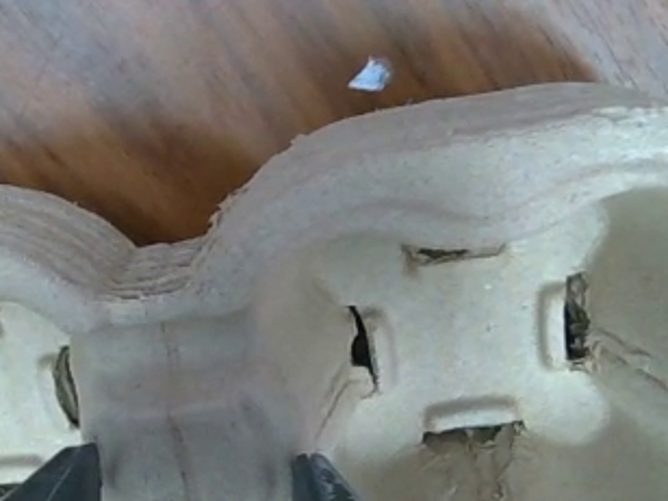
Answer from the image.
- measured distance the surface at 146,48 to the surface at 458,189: 9.3 cm
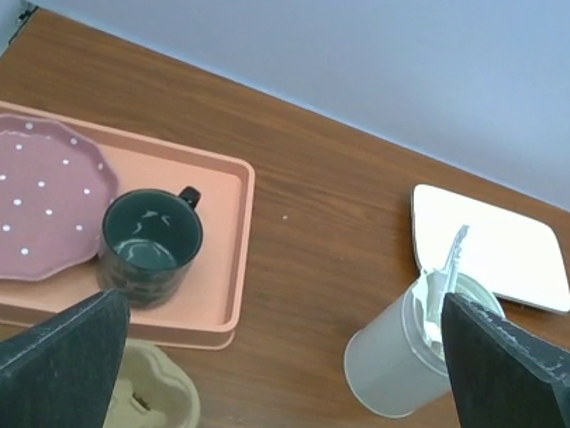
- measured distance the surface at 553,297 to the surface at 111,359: 73.4 cm
